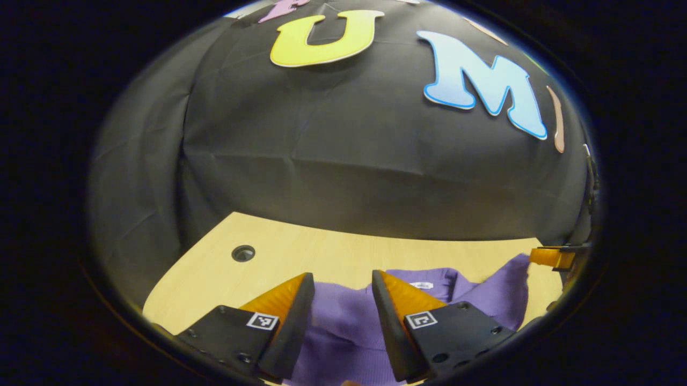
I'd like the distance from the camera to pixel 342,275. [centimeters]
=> ~28.4cm
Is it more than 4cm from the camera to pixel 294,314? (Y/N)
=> Y
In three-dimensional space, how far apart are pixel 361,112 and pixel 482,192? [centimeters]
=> ~36.9cm
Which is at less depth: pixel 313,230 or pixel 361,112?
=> Pixel 361,112
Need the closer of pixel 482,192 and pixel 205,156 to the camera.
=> Pixel 482,192
